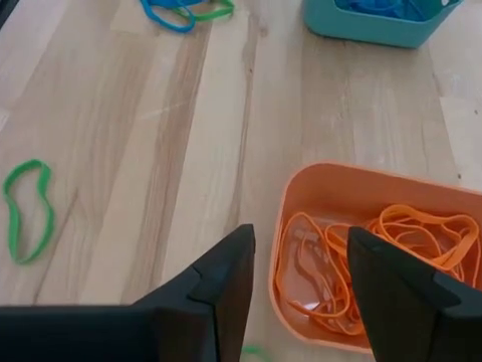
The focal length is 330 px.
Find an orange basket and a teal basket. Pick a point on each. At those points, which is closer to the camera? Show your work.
Orange basket: pixel (339, 192), depth ≈ 21.9 cm
Teal basket: pixel (333, 21), depth ≈ 31.8 cm
Compare the depths: 21.9 < 31.8
Closer: orange basket
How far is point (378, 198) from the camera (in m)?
0.22
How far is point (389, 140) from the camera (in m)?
0.29
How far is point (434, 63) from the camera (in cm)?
34.6
